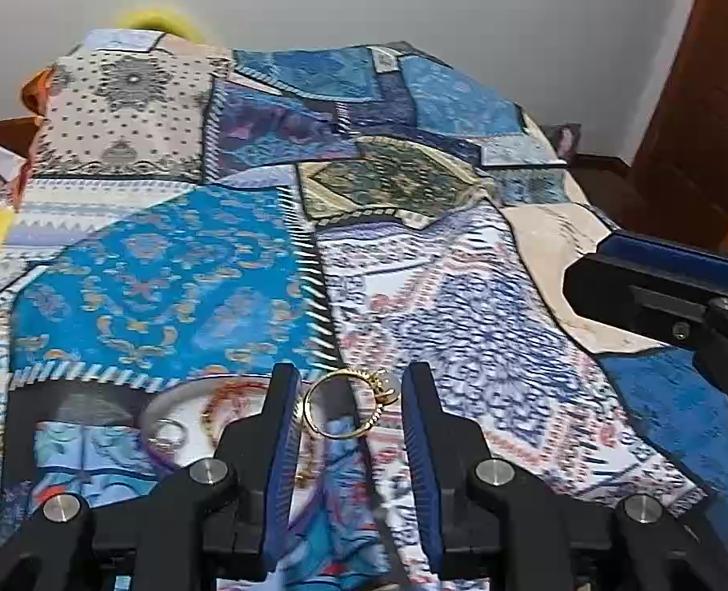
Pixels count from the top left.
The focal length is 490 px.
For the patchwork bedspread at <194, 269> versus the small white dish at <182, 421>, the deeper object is the patchwork bedspread.
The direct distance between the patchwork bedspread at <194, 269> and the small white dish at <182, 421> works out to 5.2 inches.
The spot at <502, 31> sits 60.3 inches from the camera.
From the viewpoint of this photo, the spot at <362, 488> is 9.2 inches away.
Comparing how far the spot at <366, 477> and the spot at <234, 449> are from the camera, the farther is the spot at <366, 477>.
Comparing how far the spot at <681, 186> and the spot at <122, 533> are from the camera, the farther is the spot at <681, 186>.
